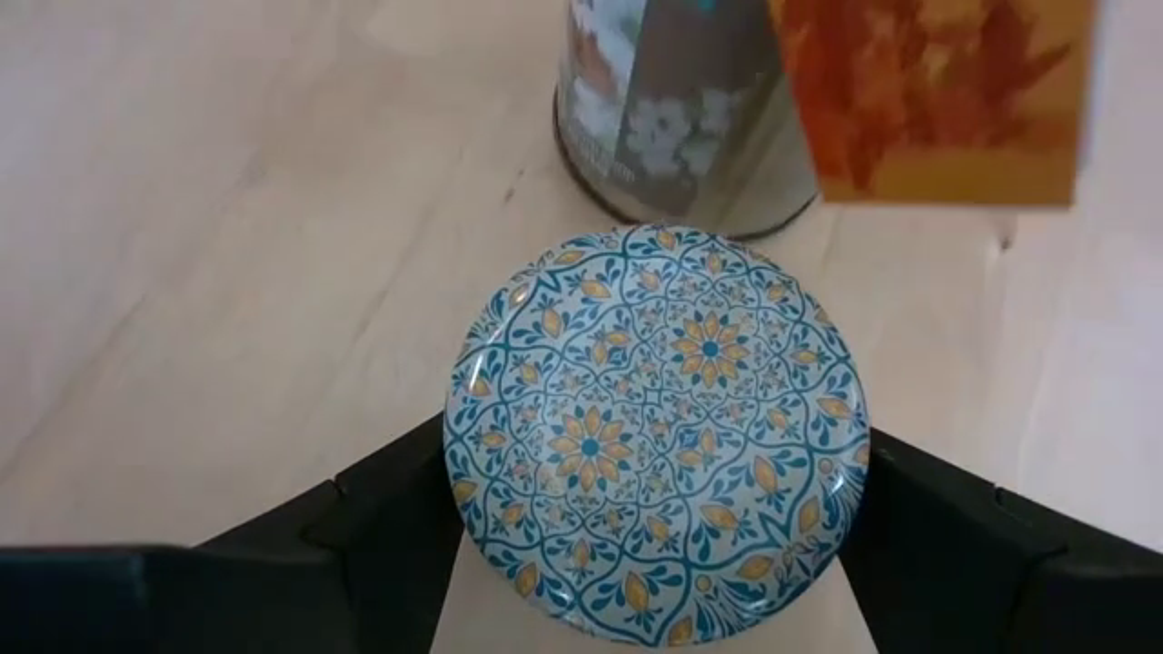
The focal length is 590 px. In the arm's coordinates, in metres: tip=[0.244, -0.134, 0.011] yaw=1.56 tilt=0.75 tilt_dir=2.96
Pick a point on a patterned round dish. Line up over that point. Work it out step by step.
Patterned round dish: at (658, 431)
Where the gripper would land: (641, 435)
Offset right in the image ≈ -0.004 m
Offset up in the image ≈ -0.005 m
Image right, in the arm's axes = (cos(yaw), sin(yaw)) = (cos(1.56), sin(1.56)) = (0.011, 1.000)
Image up, in the arm's axes = (-sin(yaw), cos(yaw)) = (-1.000, 0.011)
Move = offset right × image right + offset up × image up = -0.004 × (0.011, 1.000) + (-0.005) × (-1.000, 0.011) = (0.005, -0.004) m
Target = tip + move = (0.244, -0.134) + (0.005, -0.004) = (0.249, -0.138) m
Distance to move = √(0.005² + (-0.004)²) = 0.006 m
Lined up before moving (within 0.02 m)? 0.006 < 0.02, so yes
